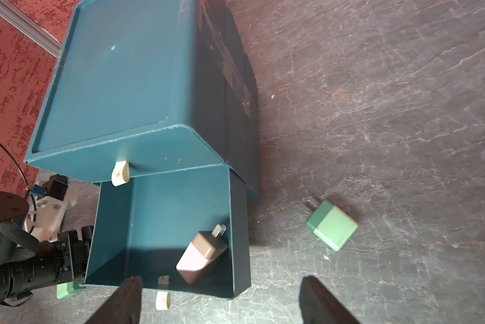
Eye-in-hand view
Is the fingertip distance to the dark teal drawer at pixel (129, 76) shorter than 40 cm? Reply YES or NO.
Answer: YES
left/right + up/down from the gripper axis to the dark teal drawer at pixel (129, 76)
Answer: 7.8 cm left, 6.8 cm up
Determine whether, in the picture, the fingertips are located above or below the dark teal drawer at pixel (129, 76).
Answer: below
